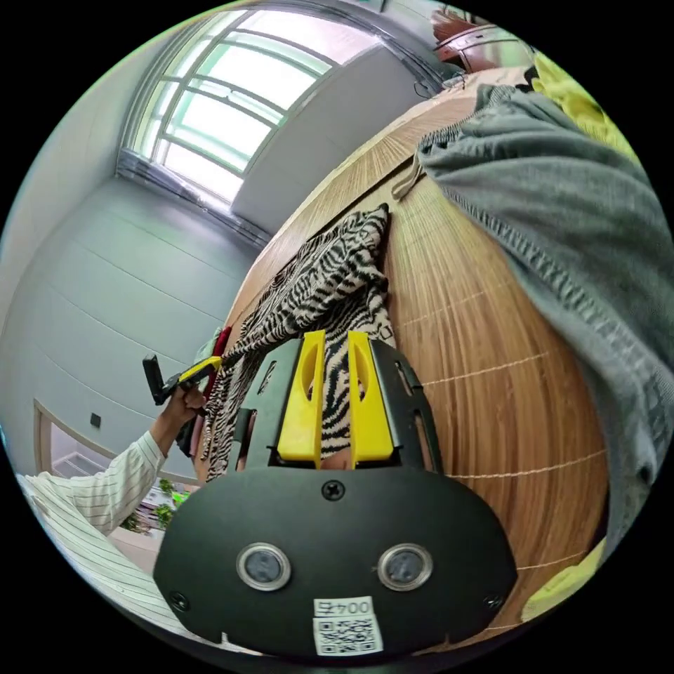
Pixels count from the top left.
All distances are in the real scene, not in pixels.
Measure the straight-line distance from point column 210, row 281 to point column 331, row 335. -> 2.12 m
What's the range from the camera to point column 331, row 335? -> 0.25 m
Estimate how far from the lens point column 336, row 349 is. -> 0.23 m
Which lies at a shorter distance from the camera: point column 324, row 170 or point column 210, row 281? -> point column 324, row 170
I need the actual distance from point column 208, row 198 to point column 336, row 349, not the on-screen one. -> 2.68 m
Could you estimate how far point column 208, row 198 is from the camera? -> 1.63 m
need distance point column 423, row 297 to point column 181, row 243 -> 2.49 m
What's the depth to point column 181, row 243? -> 1.56 m
